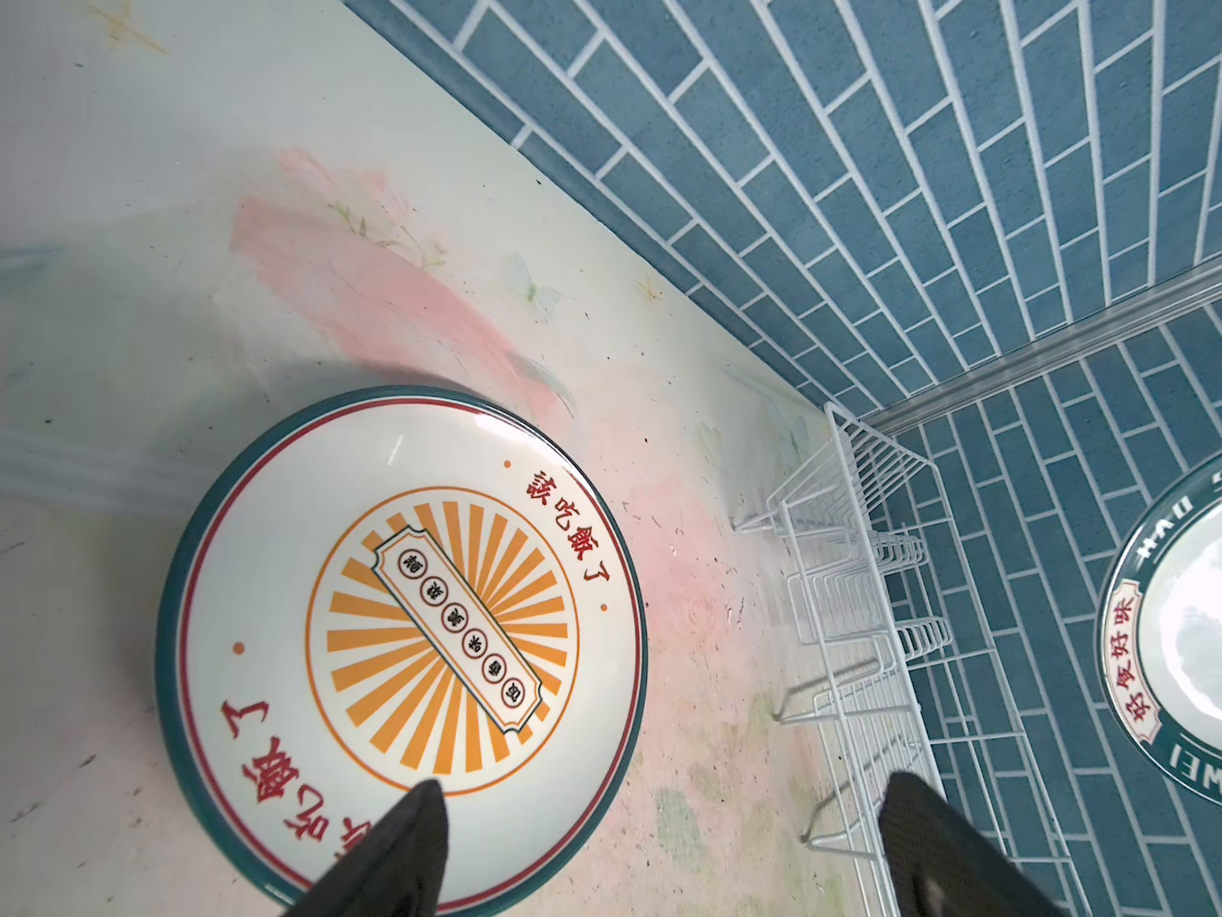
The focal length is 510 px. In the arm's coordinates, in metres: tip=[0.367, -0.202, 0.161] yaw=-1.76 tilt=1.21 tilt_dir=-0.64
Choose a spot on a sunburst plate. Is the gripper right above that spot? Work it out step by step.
Sunburst plate: pixel (403, 635)
Spot straight below the gripper: (339, 817)
Offset right in the picture ~ 0.008 m
Offset up in the picture ~ 0.061 m
Picture right, in the arm's axes = (cos(yaw), sin(yaw)) = (cos(-1.76), sin(-1.76)) = (-0.188, -0.982)
Picture up, in the arm's axes = (-sin(yaw), cos(yaw)) = (0.982, -0.188)
Move = offset right * picture right + offset up * picture up = 0.008 * (-0.188, -0.982) + 0.061 * (0.982, -0.188) = (0.058, -0.019) m
Goal = tip + move = (0.367, -0.202) + (0.058, -0.019) = (0.425, -0.221) m
Length of the move = sqrt(0.058**2 + (-0.019)**2) = 0.061 m
Lined up (within 0.02 m)? 0.061 >= 0.02, so no
